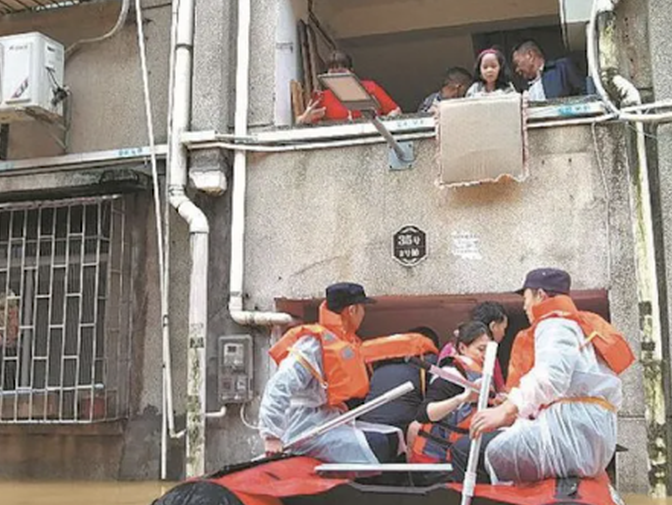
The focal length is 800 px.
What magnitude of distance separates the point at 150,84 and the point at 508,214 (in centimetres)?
378

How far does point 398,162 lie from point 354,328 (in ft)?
5.69

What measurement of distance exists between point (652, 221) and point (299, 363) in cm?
304

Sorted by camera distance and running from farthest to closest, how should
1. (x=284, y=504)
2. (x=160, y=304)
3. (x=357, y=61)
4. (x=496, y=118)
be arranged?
(x=357, y=61)
(x=160, y=304)
(x=496, y=118)
(x=284, y=504)

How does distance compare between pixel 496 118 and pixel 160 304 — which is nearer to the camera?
pixel 496 118

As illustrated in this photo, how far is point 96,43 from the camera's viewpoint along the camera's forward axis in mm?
8252

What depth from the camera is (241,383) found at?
6930 mm

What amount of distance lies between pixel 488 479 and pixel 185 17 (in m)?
5.14

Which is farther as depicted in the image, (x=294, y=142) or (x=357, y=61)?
(x=357, y=61)

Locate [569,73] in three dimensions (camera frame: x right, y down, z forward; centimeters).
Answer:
(209, -161, 699)

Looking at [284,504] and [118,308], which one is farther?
[118,308]

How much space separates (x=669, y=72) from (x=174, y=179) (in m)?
4.33

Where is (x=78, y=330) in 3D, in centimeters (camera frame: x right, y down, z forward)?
(-237, 72, 773)

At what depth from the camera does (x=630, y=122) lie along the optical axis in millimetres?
6177

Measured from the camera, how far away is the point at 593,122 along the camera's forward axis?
6.27 meters

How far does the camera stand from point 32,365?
7998mm

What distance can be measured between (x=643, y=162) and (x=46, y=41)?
5651 millimetres

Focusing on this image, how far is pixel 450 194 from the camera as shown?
21.8 feet

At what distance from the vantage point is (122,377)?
24.6 ft

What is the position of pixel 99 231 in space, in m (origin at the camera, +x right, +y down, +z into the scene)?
(-2.17, -0.20, 7.68)

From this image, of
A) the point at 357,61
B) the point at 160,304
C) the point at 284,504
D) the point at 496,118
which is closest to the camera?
the point at 284,504

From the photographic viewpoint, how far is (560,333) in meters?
4.04

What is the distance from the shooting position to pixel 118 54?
26.8 ft
